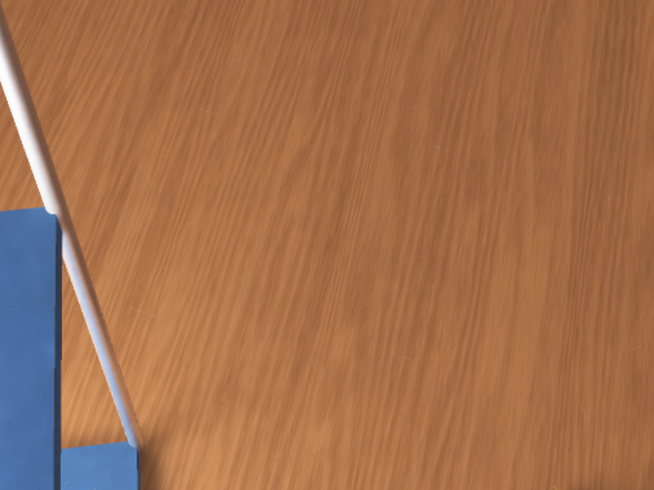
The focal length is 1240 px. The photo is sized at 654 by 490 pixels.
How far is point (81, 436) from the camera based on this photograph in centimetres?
84.8

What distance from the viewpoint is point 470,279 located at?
91.1 centimetres

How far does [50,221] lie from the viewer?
60.2cm

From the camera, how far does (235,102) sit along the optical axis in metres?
1.01

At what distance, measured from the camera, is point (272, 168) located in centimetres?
97.2

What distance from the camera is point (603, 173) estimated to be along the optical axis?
96.3 cm

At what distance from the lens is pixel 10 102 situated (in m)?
0.54

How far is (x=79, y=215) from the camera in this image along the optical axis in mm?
950

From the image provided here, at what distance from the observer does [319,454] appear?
83.6 cm
